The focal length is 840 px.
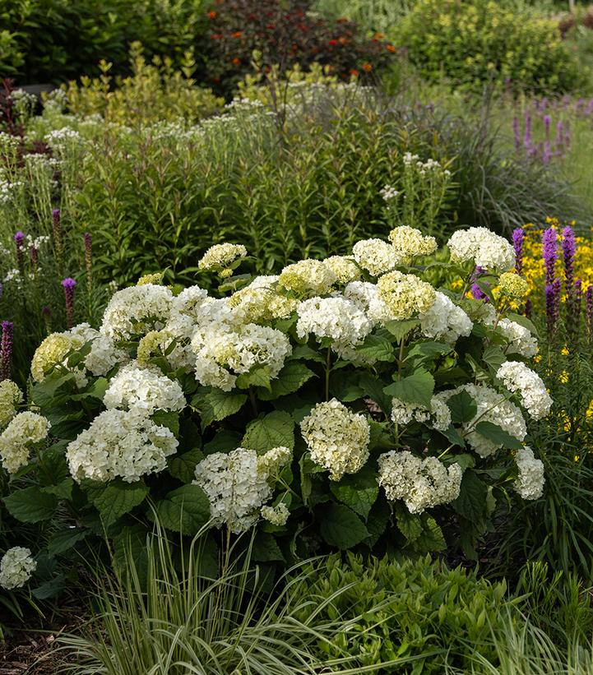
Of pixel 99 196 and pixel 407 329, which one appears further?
pixel 99 196

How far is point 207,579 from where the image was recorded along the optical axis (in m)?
2.76

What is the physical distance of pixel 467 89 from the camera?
1409 cm

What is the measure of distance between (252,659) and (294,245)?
373 centimetres

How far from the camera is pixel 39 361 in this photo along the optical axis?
2.88 metres

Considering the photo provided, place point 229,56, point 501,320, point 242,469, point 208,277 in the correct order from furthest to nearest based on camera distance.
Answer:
1. point 229,56
2. point 208,277
3. point 501,320
4. point 242,469

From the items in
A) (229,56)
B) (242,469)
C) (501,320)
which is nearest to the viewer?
(242,469)

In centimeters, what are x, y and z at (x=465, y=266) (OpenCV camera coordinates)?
(67, -28, 332)

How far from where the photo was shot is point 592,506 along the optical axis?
3488 millimetres

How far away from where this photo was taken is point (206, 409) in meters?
2.97

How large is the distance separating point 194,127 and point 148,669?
6.48 meters

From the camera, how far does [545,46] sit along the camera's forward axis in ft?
48.0

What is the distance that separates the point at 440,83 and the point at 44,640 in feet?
34.8

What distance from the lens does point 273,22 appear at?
12.1 meters

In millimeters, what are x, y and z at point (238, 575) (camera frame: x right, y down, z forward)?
(-186, 757, 2676)

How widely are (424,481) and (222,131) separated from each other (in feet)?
16.4

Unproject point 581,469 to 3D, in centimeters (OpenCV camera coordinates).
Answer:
(118, 54, 346)

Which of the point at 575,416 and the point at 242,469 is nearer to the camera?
the point at 242,469

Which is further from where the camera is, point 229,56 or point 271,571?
point 229,56

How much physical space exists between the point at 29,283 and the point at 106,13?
768cm

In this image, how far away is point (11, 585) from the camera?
3.04m

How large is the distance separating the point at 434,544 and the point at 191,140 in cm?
517

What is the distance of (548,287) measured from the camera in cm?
363
